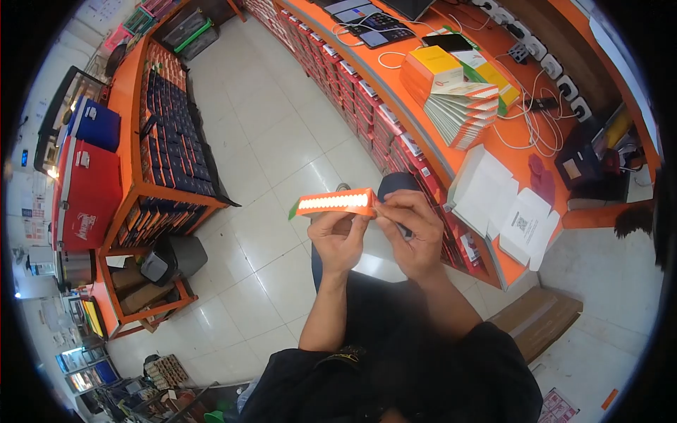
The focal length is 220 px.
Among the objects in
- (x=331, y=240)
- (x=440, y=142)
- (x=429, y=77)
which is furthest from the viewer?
(x=440, y=142)

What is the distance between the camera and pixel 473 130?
340 mm

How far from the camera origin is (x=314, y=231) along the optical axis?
295mm

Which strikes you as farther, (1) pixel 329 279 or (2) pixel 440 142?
(2) pixel 440 142

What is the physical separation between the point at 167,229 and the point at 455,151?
1.562m

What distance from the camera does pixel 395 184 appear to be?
0.667 metres

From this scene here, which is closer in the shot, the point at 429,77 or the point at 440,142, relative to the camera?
the point at 429,77

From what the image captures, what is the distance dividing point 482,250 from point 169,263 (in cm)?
151.6

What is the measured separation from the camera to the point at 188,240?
1.382 metres

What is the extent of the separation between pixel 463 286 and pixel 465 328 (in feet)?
3.755

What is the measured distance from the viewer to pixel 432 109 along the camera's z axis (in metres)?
0.403

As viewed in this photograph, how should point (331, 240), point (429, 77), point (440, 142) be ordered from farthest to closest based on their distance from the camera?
point (440, 142), point (429, 77), point (331, 240)

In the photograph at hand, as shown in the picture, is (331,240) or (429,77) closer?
(331,240)

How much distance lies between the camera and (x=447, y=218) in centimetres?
56.5

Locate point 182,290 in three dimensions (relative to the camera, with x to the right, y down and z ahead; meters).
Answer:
(-1.203, 0.560, 1.276)

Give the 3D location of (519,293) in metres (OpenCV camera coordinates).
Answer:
(1.289, 0.542, 1.068)

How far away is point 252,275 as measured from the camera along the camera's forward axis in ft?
4.445

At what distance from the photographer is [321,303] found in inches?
13.39

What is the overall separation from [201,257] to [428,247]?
1.660 meters

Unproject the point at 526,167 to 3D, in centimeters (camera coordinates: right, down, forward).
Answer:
(51.7, -13.7, 41.4)

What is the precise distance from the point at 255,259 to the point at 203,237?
50.9 cm

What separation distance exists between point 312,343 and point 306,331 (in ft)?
0.086

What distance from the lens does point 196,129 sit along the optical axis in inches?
51.43
